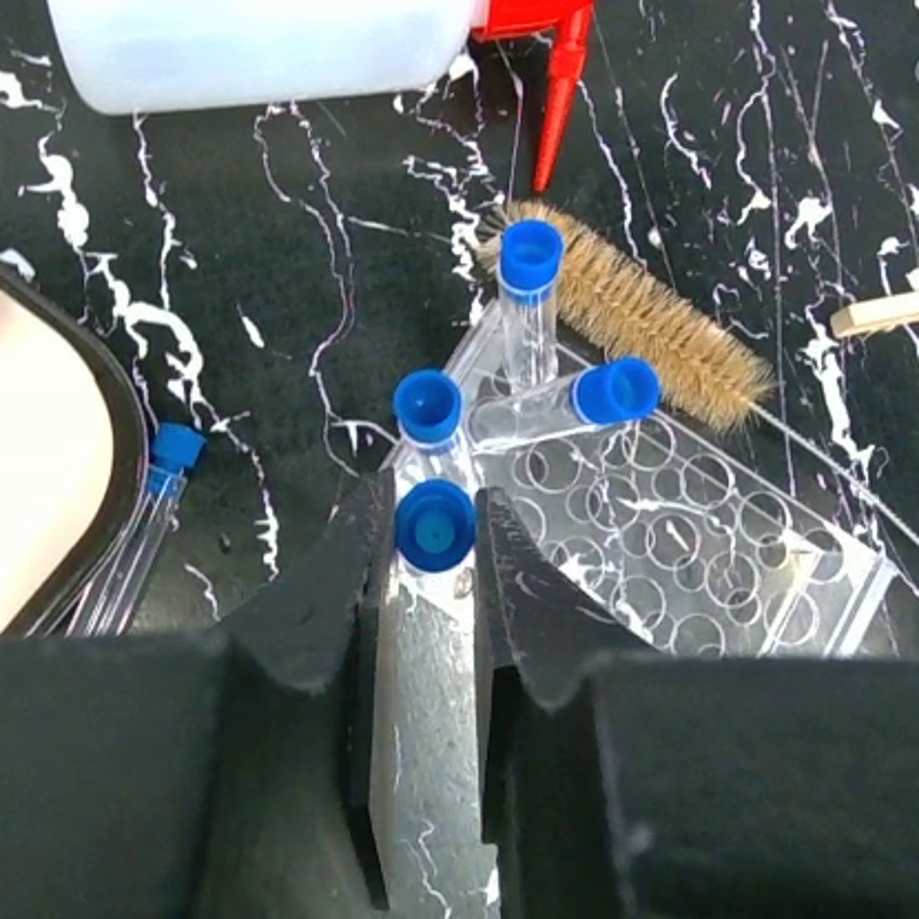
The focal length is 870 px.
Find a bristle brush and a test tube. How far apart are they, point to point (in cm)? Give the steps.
Bristle brush: pixel (616, 304), depth ≈ 25.1 cm
Test tube: pixel (532, 244), depth ≈ 17.9 cm
Gap across the image ≈ 3.1 cm
Depth gap = 25.1 − 17.9 = 7.2 cm
Straight-line distance = √(gap across the image² + depth gap²) = √(3.1² + 7.2²) = 7.8 cm
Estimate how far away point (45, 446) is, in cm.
22.8
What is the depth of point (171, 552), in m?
0.240
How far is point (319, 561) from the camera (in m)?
0.105
